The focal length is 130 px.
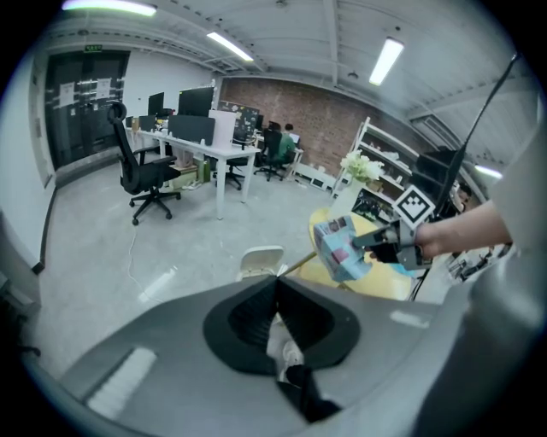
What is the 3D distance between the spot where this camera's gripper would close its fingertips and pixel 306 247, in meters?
1.419

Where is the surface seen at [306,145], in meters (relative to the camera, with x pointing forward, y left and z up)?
(3.292, -0.883, 1.886)

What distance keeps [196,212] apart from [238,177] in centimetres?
123.9

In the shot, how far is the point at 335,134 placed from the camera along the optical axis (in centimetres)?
290.1

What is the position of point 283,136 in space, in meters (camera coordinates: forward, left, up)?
(2.426, -0.179, 1.594)

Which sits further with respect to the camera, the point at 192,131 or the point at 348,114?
the point at 348,114

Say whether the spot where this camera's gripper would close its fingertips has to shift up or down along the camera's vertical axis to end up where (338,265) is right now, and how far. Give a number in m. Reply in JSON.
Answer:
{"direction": "down", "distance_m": 0.065}

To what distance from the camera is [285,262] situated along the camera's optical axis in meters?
1.204

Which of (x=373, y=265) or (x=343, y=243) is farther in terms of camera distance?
(x=373, y=265)

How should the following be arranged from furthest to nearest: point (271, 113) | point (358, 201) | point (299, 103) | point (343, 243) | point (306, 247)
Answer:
point (271, 113) → point (299, 103) → point (358, 201) → point (306, 247) → point (343, 243)

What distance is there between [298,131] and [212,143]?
9.851 ft

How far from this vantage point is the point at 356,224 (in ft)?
2.192

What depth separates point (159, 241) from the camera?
94.3 cm

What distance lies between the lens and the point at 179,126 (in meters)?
1.002

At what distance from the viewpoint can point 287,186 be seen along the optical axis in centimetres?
277.7

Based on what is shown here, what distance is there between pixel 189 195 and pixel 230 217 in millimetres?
713

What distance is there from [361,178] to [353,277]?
407 mm

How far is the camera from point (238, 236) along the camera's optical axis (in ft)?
4.256

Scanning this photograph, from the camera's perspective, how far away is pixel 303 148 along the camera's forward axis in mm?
3347

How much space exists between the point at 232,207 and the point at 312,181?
2396 mm

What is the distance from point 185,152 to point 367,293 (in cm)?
220.1

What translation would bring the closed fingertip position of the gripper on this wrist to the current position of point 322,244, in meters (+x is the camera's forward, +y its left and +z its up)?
(0.186, -0.108, -0.023)

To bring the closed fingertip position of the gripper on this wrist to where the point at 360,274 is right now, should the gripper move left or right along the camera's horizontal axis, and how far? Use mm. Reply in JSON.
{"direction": "right", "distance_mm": 175}

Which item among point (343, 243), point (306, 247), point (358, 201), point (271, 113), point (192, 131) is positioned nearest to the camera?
point (343, 243)

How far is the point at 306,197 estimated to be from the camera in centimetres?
259.8

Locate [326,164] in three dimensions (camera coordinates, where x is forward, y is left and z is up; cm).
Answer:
(332.6, -143.2, 136.5)

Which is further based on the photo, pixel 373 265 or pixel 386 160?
pixel 386 160
